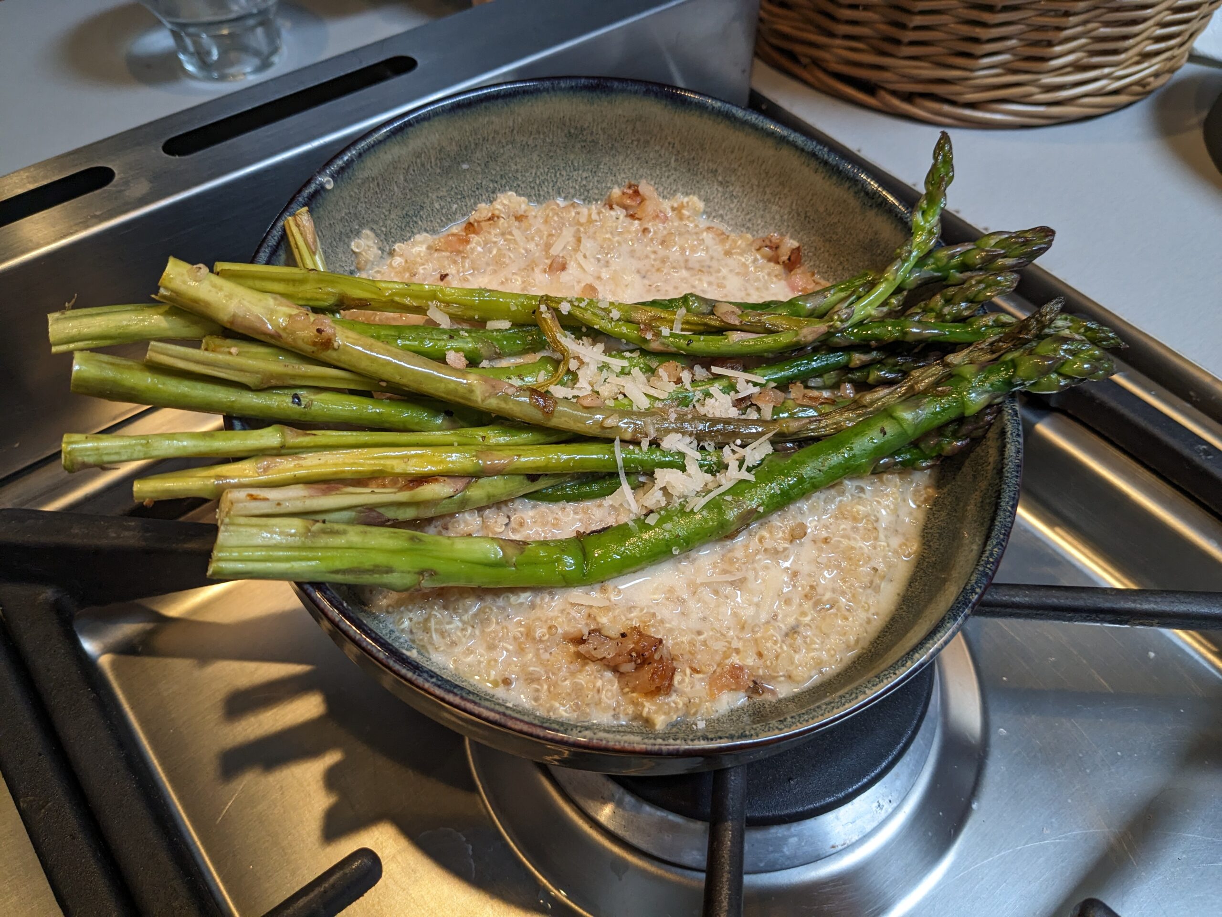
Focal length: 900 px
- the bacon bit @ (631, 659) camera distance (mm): 185
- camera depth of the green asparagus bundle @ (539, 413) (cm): 19.0
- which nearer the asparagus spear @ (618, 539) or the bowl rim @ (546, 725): bowl rim
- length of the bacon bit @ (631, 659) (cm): 2.3
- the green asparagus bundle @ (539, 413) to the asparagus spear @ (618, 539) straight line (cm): 3.1
